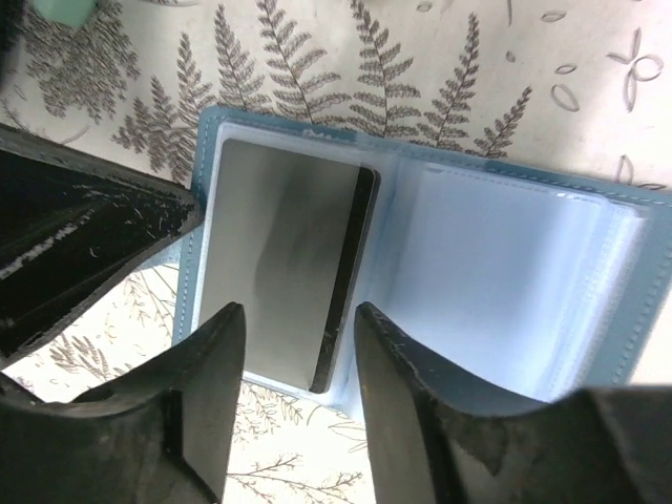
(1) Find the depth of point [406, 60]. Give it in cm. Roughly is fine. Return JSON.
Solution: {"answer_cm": 15}
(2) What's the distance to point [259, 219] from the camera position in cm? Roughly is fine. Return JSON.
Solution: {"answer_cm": 17}
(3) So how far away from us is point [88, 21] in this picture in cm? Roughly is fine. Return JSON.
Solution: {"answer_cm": 18}
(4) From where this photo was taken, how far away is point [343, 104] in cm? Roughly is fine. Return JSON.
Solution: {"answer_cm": 16}
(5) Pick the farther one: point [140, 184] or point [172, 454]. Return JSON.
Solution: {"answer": "point [140, 184]"}
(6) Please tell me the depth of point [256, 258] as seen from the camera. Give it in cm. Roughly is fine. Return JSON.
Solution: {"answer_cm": 17}
